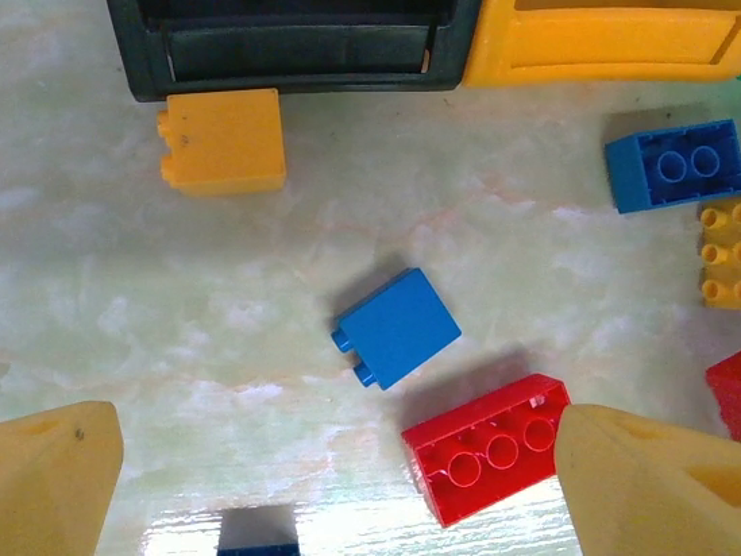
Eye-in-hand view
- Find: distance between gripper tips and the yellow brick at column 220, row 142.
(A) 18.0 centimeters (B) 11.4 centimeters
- B
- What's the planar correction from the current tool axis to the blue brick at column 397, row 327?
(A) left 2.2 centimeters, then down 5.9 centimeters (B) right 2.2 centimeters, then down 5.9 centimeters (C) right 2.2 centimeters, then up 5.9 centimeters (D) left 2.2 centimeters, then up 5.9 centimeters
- B
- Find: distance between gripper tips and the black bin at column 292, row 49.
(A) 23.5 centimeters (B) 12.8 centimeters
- B
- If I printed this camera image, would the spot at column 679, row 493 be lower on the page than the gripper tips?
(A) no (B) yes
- B
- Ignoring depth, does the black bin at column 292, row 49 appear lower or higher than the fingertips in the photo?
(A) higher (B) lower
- A
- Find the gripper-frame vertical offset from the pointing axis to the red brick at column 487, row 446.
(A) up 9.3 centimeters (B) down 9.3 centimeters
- B
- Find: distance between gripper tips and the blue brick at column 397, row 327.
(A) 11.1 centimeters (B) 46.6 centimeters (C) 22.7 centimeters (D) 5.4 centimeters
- A
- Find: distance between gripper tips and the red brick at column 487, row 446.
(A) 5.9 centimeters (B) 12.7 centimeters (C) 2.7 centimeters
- B
